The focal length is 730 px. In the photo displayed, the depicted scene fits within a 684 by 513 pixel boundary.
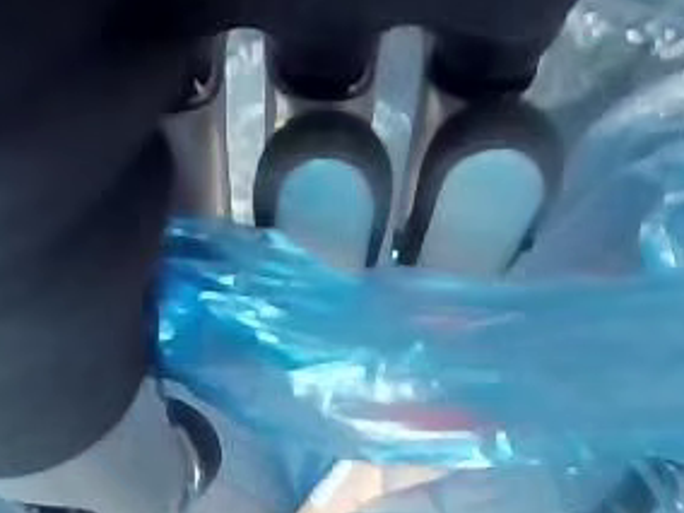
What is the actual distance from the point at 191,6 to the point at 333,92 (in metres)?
0.044

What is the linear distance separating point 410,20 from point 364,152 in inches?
1.35

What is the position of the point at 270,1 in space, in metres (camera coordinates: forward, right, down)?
(0.072, -0.007, -0.023)

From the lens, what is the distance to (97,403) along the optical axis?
0.079 meters

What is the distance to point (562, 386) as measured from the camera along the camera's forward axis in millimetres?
95

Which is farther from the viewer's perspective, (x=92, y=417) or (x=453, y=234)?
(x=453, y=234)

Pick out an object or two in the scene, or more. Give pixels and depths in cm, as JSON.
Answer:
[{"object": "blue bag", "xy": [617, 345], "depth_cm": 9.6}]

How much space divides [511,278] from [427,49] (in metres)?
0.032

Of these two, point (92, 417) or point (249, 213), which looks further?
point (249, 213)

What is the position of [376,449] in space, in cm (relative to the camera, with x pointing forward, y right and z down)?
(9.6, 0.5, 2.6)

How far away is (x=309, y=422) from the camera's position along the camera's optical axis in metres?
0.095

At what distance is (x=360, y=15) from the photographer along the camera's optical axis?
0.249 feet

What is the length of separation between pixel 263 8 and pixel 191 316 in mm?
37

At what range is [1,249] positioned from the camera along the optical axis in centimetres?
5.6

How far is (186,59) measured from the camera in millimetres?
68

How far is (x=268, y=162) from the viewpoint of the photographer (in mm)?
110

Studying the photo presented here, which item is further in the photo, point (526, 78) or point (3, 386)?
point (526, 78)

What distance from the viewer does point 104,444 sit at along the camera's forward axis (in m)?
0.085
